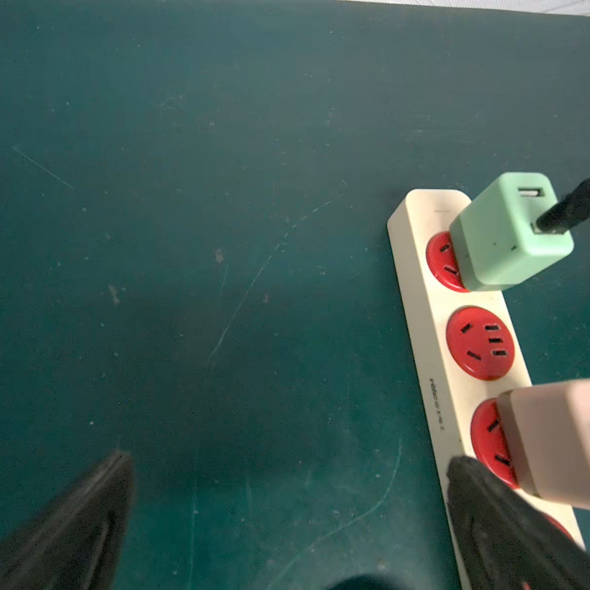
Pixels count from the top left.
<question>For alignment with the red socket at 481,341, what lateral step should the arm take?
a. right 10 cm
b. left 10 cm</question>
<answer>a</answer>
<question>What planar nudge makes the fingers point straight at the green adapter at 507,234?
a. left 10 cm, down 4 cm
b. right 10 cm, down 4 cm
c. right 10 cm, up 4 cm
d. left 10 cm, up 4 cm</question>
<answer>c</answer>
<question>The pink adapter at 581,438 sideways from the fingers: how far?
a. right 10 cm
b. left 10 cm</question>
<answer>a</answer>
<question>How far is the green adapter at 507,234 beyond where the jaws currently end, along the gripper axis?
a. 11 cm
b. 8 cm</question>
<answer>b</answer>
